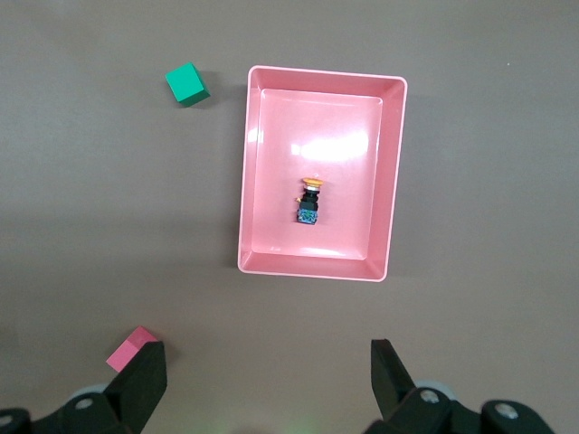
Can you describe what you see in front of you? I'm looking down at a plain grey surface with a shiny, shallow rectangular container that has a small toy figure inside it. Two small blocks lie outside the container, one near the upper left and one near the lower left. Dark gripper fingers reach in from the bottom corners of my view.
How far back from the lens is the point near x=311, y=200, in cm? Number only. 62.0
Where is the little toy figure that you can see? Inside the pink tray
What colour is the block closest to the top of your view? Green
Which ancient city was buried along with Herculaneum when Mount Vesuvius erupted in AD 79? The Roman city of Pompeii was buried in that eruption.
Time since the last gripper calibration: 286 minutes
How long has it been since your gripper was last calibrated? It has been 286 minutes since my gripper was last calibrated.
